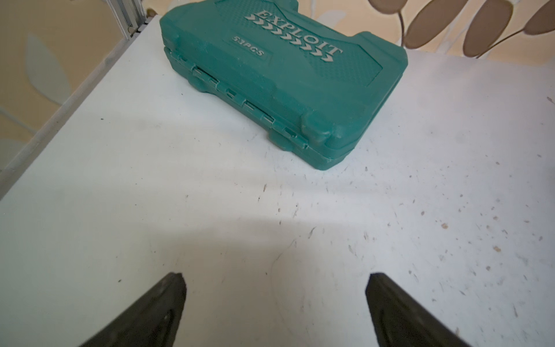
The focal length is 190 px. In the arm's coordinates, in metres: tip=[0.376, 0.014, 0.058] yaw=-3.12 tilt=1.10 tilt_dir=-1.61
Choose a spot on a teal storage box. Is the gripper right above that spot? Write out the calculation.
Teal storage box: at (311, 81)
Spot straight below the gripper: (269, 292)
Offset right in the image ≈ 0.031 m
Offset up in the image ≈ 0.150 m
Image right, in the arm's axes = (cos(yaw), sin(yaw)) = (cos(-3.12), sin(-3.12)) = (-1.000, -0.022)
Image up, in the arm's axes = (-sin(yaw), cos(yaw)) = (0.022, -1.000)
Move = offset right × image right + offset up × image up = 0.031 × (-1.000, -0.022) + 0.150 × (0.022, -1.000) = (-0.028, -0.151) m
New position = tip + move = (0.376, 0.014) + (-0.028, -0.151) = (0.348, -0.137) m
Length of the move = √((-0.028)² + (-0.151)²) = 0.154 m
Lined up (within 0.02 m)? 0.154 ≥ 0.02, so no
